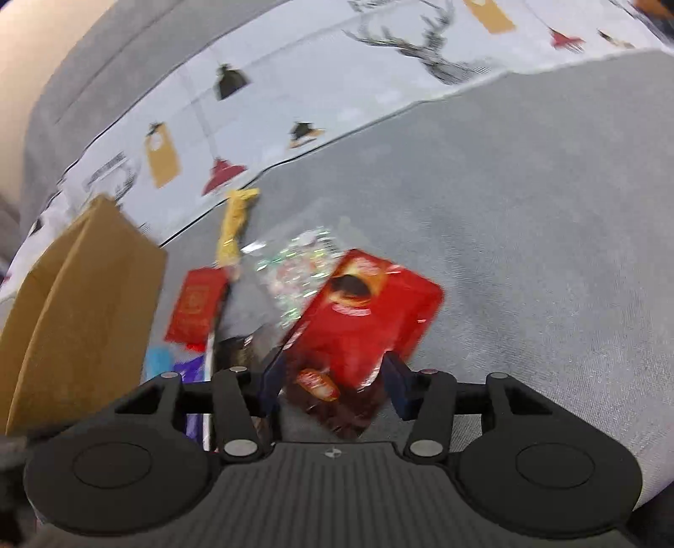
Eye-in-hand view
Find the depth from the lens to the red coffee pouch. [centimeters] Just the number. 19
